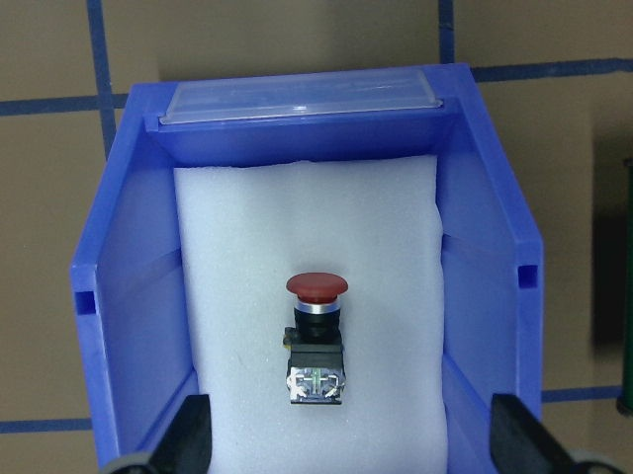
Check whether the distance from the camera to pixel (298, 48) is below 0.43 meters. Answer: yes
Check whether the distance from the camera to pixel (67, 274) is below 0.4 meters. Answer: yes
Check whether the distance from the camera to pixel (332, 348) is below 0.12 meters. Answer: no
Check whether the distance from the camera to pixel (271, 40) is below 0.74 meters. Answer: yes
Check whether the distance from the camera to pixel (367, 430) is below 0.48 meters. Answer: yes
